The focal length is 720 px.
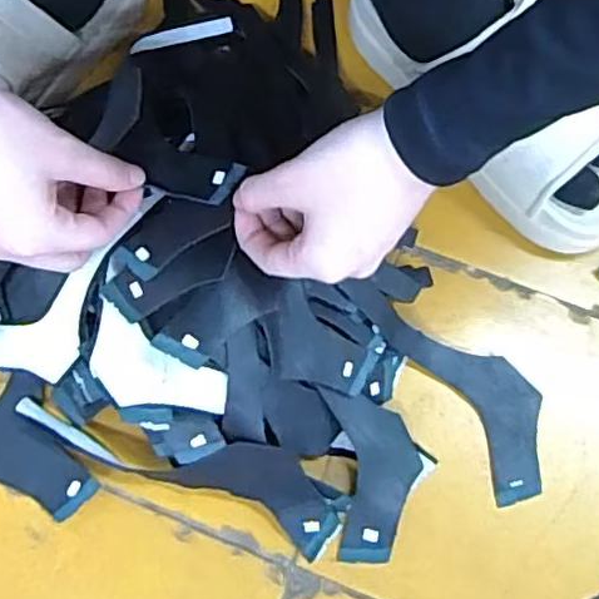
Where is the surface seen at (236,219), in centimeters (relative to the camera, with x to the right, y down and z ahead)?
(-3.4, -4.4, 38.6)

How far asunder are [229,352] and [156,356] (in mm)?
39

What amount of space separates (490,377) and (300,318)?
13.3 cm

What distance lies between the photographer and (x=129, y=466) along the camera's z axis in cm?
44.2

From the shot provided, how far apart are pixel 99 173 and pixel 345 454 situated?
0.716 ft

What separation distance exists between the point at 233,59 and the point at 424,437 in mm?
280

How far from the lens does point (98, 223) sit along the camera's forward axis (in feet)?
1.208

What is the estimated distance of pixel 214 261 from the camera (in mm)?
388

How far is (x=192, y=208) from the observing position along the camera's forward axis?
15.52 inches

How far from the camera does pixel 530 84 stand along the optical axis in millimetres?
272

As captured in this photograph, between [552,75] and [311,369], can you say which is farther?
[311,369]

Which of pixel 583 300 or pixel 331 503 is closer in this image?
pixel 331 503

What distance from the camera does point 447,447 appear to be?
1.481ft

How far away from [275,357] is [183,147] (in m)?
0.132

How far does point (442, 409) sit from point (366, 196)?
18.5 centimetres

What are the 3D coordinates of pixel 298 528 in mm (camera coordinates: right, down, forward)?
(0, 123, 433)

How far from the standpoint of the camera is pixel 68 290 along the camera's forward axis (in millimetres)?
408

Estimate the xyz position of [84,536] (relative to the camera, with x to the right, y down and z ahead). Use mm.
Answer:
(-119, 127, 437)

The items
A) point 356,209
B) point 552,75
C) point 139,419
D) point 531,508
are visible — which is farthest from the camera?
point 531,508

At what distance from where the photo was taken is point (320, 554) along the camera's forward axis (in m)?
0.434

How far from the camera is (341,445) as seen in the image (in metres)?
0.446

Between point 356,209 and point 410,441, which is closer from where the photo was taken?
point 356,209

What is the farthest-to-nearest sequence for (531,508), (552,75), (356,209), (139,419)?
(531,508), (139,419), (356,209), (552,75)
